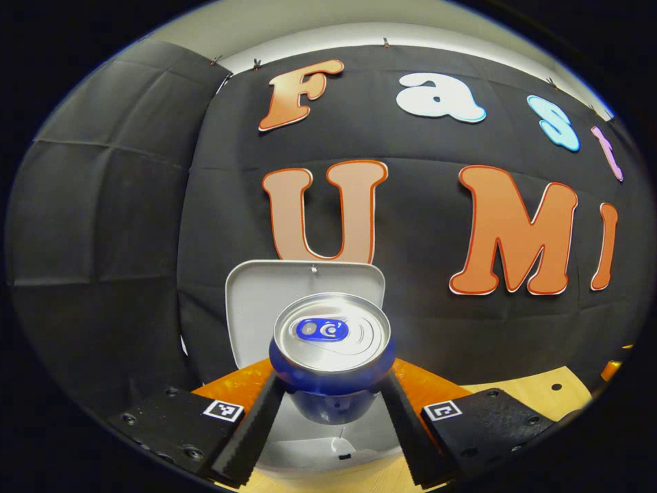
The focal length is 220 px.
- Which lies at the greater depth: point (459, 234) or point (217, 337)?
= point (217, 337)
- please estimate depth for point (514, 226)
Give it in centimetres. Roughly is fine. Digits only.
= 38
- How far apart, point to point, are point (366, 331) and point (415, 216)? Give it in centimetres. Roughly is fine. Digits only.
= 45
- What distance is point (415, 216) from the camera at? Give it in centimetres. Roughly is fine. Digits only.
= 48
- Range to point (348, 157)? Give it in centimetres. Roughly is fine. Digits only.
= 54
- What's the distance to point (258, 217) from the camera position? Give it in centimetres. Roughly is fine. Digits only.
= 65
